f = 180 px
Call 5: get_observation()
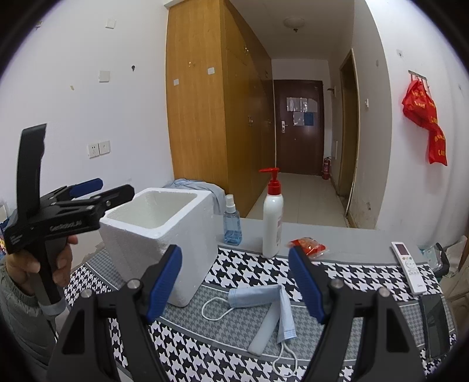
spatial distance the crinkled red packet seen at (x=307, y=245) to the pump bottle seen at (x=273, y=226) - 10.7 centimeters
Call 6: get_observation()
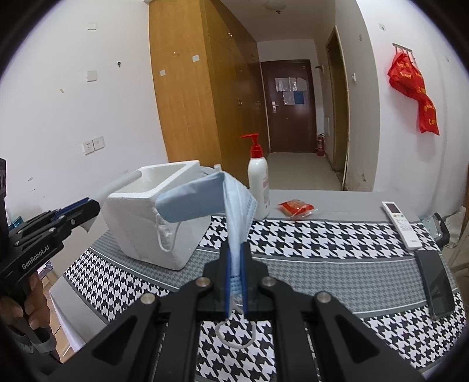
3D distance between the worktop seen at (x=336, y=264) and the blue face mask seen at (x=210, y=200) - 26.0 centimeters
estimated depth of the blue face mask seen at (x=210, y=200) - 16.0 centimeters
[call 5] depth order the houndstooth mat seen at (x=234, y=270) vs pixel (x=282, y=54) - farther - pixel (x=282, y=54)
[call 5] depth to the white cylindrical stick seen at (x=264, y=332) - 21.6 centimeters
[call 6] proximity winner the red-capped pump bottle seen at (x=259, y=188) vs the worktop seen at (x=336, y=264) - the worktop
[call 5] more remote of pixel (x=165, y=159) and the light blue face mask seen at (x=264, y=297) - pixel (x=165, y=159)
